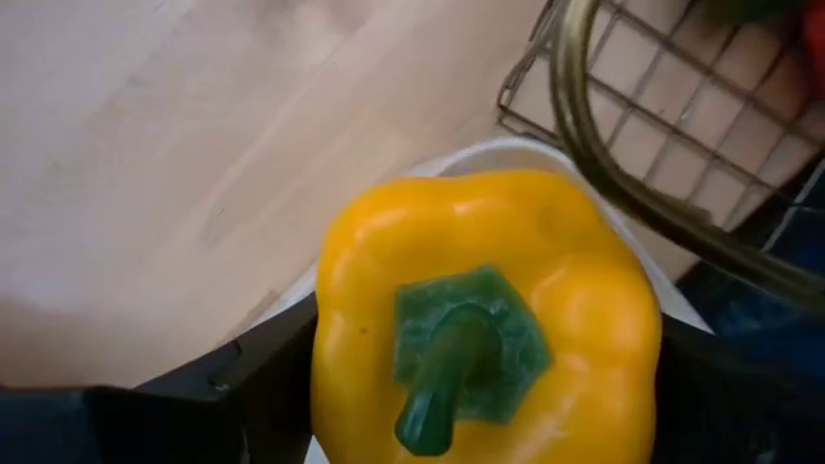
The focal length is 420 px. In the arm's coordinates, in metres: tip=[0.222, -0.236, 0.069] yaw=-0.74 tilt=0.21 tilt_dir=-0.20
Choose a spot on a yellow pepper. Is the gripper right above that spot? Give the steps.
Yellow pepper: at (487, 313)
Spot straight below the gripper: (454, 309)
Offset right in the image ≈ -0.004 m
Offset up in the image ≈ 0.013 m
Image right, in the arm's axes = (cos(yaw), sin(yaw)) = (cos(-0.74), sin(-0.74)) = (0.738, -0.674)
Image up, in the arm's axes = (-sin(yaw), cos(yaw)) = (0.674, 0.738)
Move = offset right × image right + offset up × image up = -0.004 × (0.738, -0.674) + 0.013 × (0.674, 0.738) = (0.006, 0.012) m
Goal = tip + move = (0.222, -0.236) + (0.006, 0.012) = (0.228, -0.224) m
Length of the move = √(0.006² + 0.012²) = 0.013 m
Lined up (within 0.02 m)? 0.013 < 0.02, so yes
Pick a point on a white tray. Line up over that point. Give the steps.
White tray: at (517, 154)
Spot straight below the gripper: (454, 309)
Offset right in the image ≈ 0.042 m
Offset up in the image ≈ 0.037 m
Image right, in the arm's axes = (cos(yaw), sin(yaw)) = (cos(-0.74), sin(-0.74)) = (0.738, -0.674)
Image up, in the arm's axes = (-sin(yaw), cos(yaw)) = (0.674, 0.738)
Move = offset right × image right + offset up × image up = 0.042 × (0.738, -0.674) + 0.037 × (0.674, 0.738) = (0.056, -0.001) m
Goal = tip + move = (0.222, -0.236) + (0.056, -0.001) = (0.278, -0.237) m
Length of the move = √(0.056² + (-0.001)²) = 0.056 m
Lined up before moving (within 0.02 m)? 0.056 ≥ 0.02, so no
